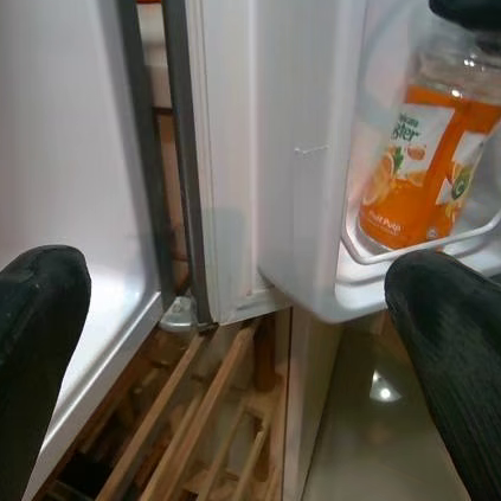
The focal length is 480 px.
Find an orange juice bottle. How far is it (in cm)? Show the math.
Pixel: (461, 87)
Endpoints: (397, 120), (477, 161)
Size in the image = sqrt((477 - 397)^2 + (161 - 120)^2) = 90 px
Actual size ≈ 4.7 cm
Distance from the camera = focal length * actual size / size in the image = 480 * 4.7 / 90 = 25.1 cm
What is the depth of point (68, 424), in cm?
27.3
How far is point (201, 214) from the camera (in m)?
0.292
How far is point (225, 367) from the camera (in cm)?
32.8
